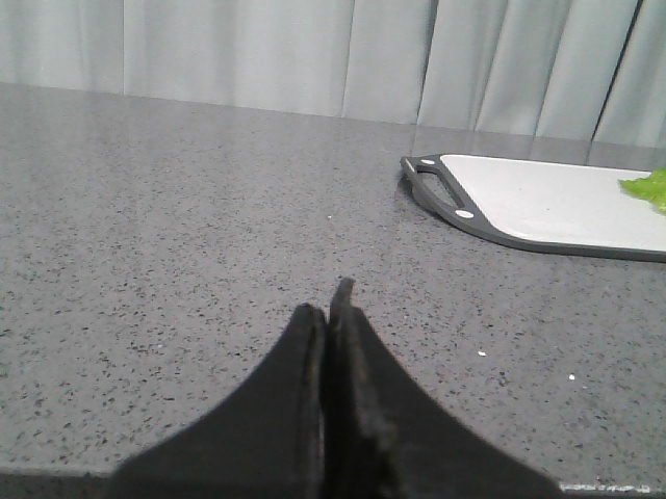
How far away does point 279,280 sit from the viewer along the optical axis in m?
0.306

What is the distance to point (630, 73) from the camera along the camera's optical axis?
763mm

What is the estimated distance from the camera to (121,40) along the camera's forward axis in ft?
2.311

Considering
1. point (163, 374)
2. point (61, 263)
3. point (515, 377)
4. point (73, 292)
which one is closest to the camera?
point (163, 374)

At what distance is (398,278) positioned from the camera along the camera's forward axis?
12.78 inches

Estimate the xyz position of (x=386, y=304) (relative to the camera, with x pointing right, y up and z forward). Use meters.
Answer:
(0.030, -0.045, 0.295)

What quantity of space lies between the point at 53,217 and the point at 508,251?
1.062 ft

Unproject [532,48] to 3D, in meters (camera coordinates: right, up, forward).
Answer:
(0.287, 0.258, 0.745)

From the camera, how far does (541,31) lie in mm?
738

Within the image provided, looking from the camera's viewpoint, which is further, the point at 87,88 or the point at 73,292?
the point at 87,88

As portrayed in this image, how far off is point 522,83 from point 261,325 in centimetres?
65.1

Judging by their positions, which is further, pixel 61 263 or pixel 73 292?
pixel 61 263

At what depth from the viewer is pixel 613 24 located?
2.389 feet

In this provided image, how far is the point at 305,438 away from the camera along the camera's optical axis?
7.0 cm

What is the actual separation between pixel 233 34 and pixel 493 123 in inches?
15.97

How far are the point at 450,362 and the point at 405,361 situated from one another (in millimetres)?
23

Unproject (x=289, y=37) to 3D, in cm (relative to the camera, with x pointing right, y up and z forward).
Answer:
(-6.2, 26.5, 71.9)

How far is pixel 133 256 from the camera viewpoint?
0.314 meters

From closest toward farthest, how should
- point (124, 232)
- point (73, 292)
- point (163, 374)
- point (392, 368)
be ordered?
point (392, 368)
point (163, 374)
point (73, 292)
point (124, 232)

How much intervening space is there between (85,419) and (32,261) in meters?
0.139

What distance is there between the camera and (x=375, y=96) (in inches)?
29.65

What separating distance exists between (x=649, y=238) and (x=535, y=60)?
42.4cm

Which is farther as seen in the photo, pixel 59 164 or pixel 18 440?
pixel 59 164
